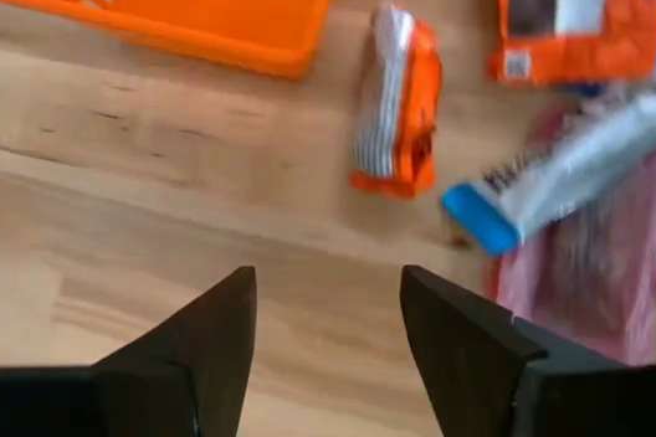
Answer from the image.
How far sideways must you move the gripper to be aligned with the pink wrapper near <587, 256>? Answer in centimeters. right 9.8 centimeters
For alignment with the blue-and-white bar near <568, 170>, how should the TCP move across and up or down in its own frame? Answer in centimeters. right 8.2 centimeters; up 2.1 centimeters
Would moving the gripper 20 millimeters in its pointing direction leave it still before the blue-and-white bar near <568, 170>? yes
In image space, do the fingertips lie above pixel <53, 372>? yes
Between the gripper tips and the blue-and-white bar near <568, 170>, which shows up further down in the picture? the gripper tips
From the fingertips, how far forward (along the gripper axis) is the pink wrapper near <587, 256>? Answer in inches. ~1.6 inches
